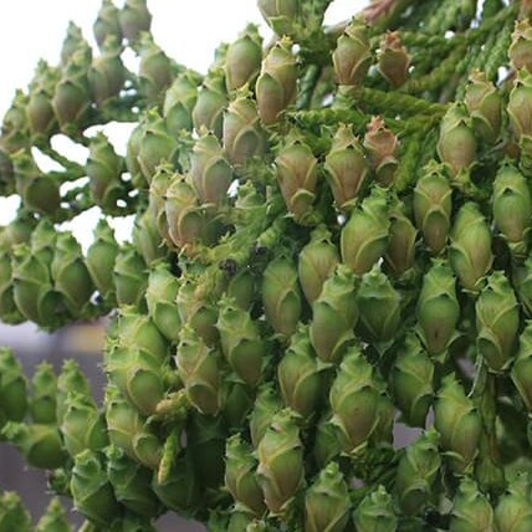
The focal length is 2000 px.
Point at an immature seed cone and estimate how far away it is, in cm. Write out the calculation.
Position in the image: (359, 404)
Edges: (353, 347), (363, 450)
Apparent size = sqrt((363 - 353)**2 + (450 - 347)**2) = 103 px
Real size ~ 1.3 cm
Distance from the camera = focal length * real size / apparent size = 2000 * 1.3 / 103 = 25.2 cm
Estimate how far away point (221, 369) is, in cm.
25.0
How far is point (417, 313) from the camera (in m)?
0.257
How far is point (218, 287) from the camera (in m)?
0.251
